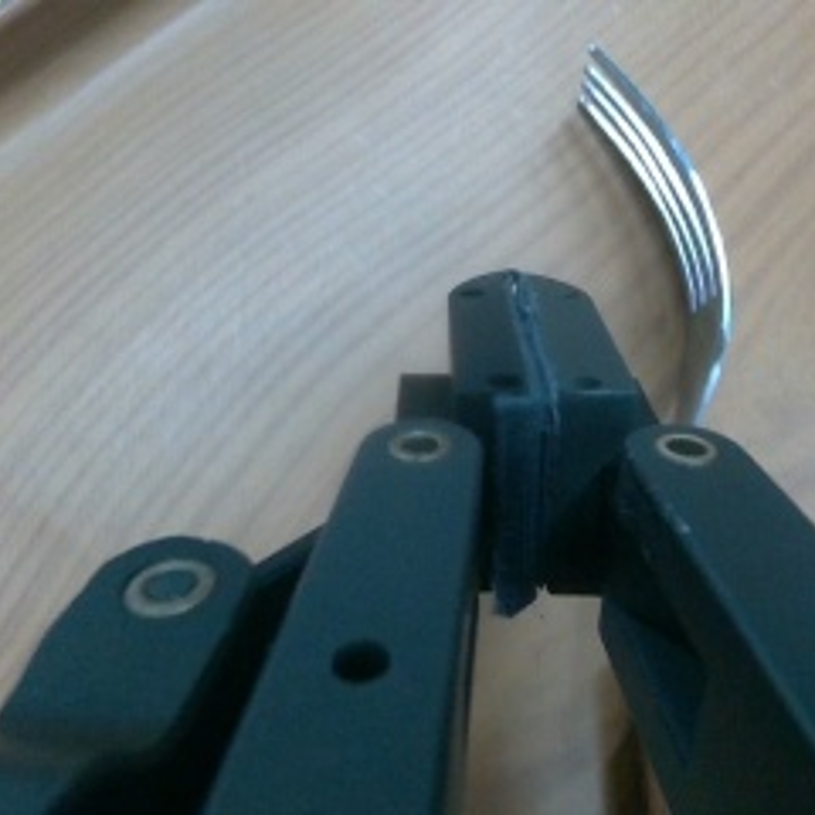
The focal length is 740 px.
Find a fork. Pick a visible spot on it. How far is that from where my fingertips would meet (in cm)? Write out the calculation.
Where the fingertips would meet: pixel (494, 375), depth ≈ 10.8 cm
Fork: pixel (667, 205), depth ≈ 13.0 cm
Ahead = object depth - fingertip depth = 13.0 - 10.8 = 2.2 cm
Right of the fingertips ≈ 3.1 cm
Down from the fingertips ≈ -3.1 cm
Total distance = √(ahead² + right² + down²) = √(2.2² + 3.1² + (-3.1)²) = 4.9 cm
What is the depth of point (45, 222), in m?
0.11
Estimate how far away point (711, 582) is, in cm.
6.2
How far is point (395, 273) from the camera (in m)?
0.12
